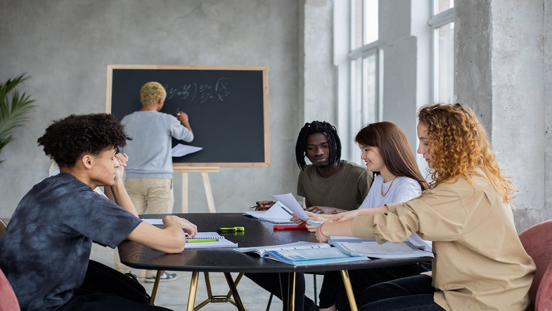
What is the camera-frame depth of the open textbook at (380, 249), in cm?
191.7
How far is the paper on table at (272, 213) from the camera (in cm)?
282.5
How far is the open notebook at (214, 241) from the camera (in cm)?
199.4
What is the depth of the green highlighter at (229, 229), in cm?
239.3
